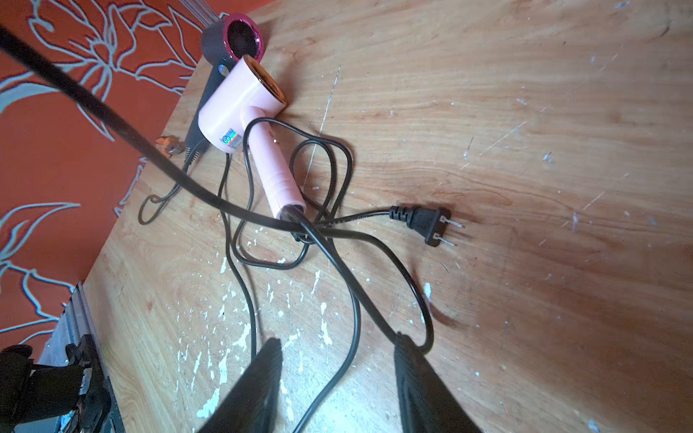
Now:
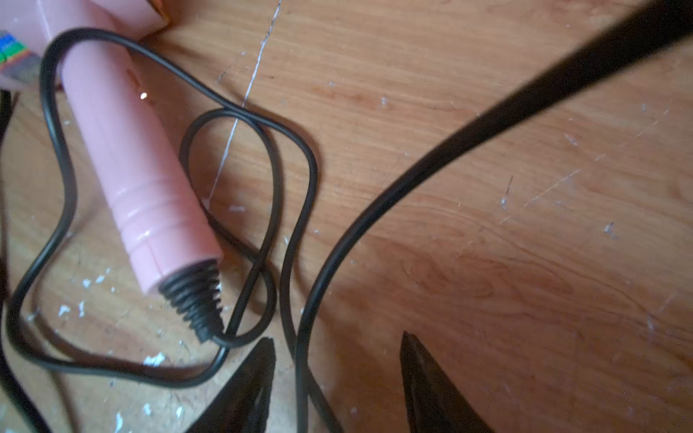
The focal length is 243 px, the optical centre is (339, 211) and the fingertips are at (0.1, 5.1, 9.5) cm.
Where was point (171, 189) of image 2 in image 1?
[284, 176]
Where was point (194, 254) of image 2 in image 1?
[292, 200]
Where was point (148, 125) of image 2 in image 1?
[276, 152]
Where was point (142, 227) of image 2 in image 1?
[274, 191]
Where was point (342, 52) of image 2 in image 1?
[369, 91]
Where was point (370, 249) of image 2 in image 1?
[380, 197]
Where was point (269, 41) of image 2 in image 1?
[332, 98]
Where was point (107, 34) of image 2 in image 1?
[262, 118]
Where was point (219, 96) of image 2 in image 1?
[307, 134]
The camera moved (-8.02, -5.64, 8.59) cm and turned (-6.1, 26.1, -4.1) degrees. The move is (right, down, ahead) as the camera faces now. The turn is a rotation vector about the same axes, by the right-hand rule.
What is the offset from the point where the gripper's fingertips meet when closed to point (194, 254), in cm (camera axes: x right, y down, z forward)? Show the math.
Same point in image 1: (292, 200)
Lens distortion: small
Corrected for the turn = (292, 200) rotated by (6.1, -26.1, 4.1) degrees = (156, 159)
Shift in y = 159 - 254 = -95 px
Pixels from centre = 159 - 211 = -52 px
Depth = (focal length × move down - pixels from centre × move ahead) / shift = (243 × (-5.64) - (-52) × 8.59) / (-95) = (-1370.52 - (-446.68)) / (-95) = -923.84 / (-95) = 9.7 cm
Right of the camera = (x - centre x) × depth / focal length = (194 - 339) × 9.7 / 243 = -5.8 cm
Down from the camera = (y - centre y) × depth / focal length = (254 - 211) × 9.7 / 243 = 1.7 cm
From the fingertips = (right, down, depth) - fingertips = (-5.8, 1.7, 9.7) - (0.1, 5.1, 9.5) = (-5.9, -3.4, 0.2) cm
Between the fingers? no
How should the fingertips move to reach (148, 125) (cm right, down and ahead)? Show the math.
Same point in image 1: (276, 152)
Lens distortion: small, but non-square pixels can throw off triangulation
Estimated depth ≈ 12.4 cm
Right of the camera ≈ -9.8 cm
Down from the camera ≈ -4.1 cm
From the fingertips = (right, down, depth) - fingertips = (-9.8, -4.1, 12.4) - (0.1, 5.1, 9.5) = (-9.9, -9.2, 2.9) cm
Between the fingers? no
